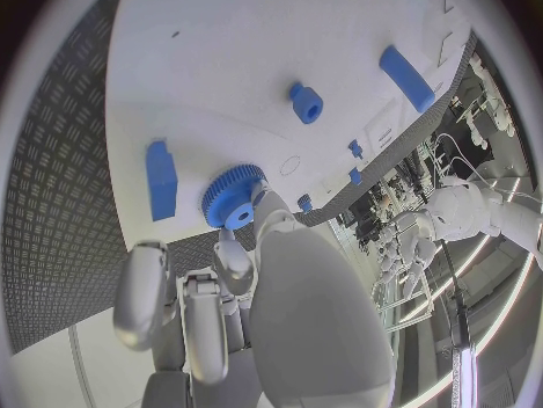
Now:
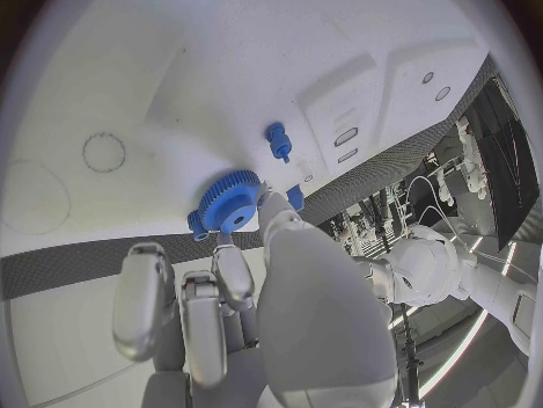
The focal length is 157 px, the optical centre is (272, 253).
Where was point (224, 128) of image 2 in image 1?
[335, 144]
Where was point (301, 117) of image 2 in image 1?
[365, 131]
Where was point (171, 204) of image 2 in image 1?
[296, 189]
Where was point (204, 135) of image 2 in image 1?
[327, 149]
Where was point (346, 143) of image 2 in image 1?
[385, 134]
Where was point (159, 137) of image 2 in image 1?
[313, 152]
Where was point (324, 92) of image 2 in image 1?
[376, 118]
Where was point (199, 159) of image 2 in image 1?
[321, 161]
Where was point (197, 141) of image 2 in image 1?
[324, 152]
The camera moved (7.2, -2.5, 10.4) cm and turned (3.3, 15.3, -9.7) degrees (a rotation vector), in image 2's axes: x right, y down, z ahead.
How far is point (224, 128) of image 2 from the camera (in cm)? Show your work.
Match in image 1: (335, 144)
Lens distortion: too large to triangulate
Depth ~ 7.7 cm
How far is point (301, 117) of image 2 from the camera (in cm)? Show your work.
Match in image 1: (365, 131)
Lens distortion: too large to triangulate
Depth ~ 9.1 cm
